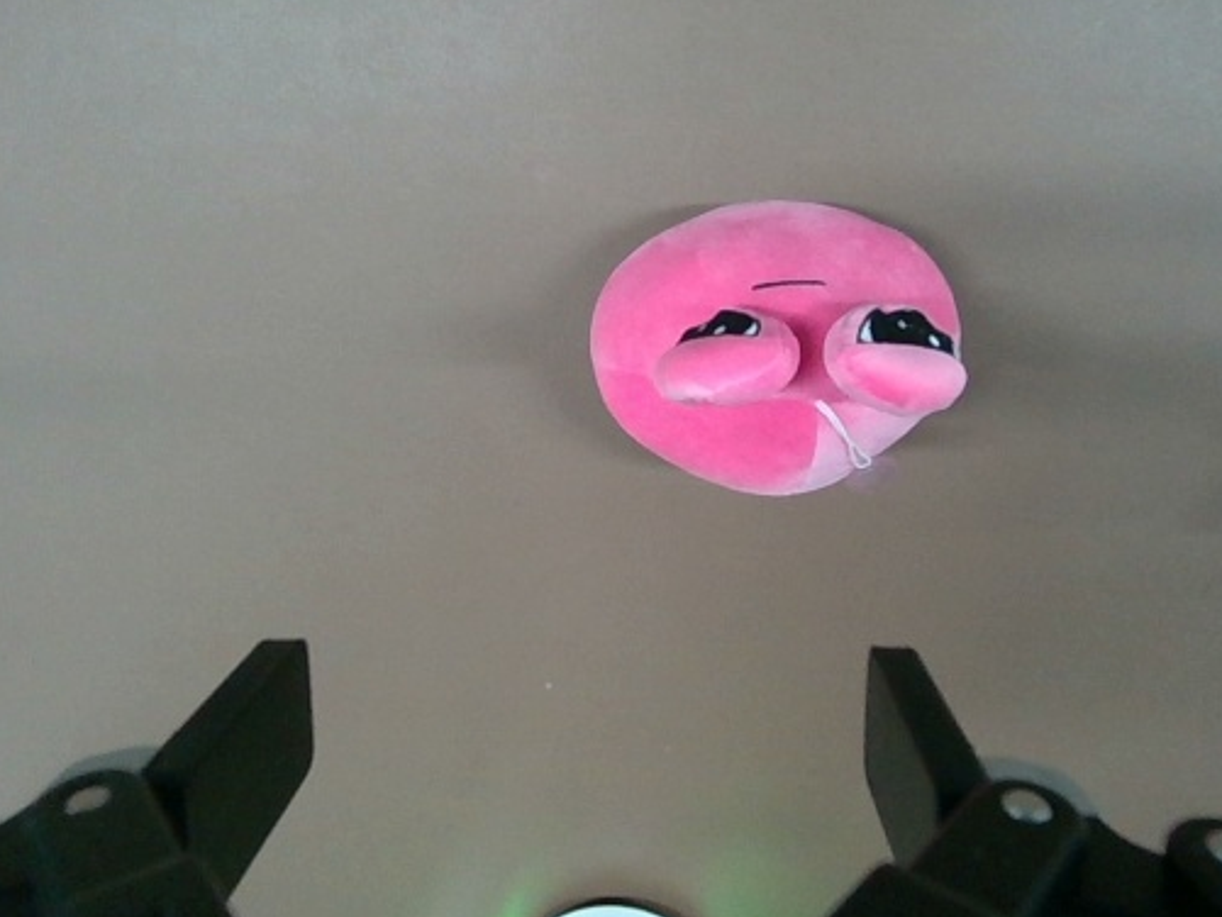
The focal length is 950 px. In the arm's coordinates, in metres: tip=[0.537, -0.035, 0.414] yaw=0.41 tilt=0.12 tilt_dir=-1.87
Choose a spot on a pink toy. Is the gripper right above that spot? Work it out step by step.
Pink toy: at (774, 340)
Spot straight below the gripper: (666, 398)
Error right in the image ≈ 0.045 m
Error up in the image ≈ 0.025 m
Image right, in the arm's axes = (cos(yaw), sin(yaw)) = (cos(0.41), sin(0.41)) = (0.917, 0.399)
Image up, in the arm's axes = (-sin(yaw), cos(yaw)) = (-0.399, 0.917)
Move = error right × image right + error up × image up = 0.045 × (0.917, 0.399) + 0.025 × (-0.399, 0.917) = (0.031, 0.041) m
Target = tip + move = (0.537, -0.035) + (0.031, 0.041) = (0.568, 0.006) m
Length of the move = √(0.031² + 0.041²) = 0.051 m
Lined up (within 0.02 m)? 0.051 ≥ 0.02, so no
